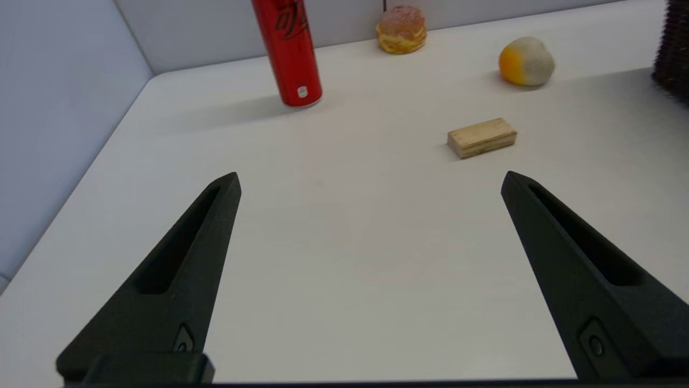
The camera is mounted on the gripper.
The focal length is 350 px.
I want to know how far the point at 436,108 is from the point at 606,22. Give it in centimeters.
35.2

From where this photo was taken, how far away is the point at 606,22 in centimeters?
53.3

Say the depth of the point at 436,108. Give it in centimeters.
42.4

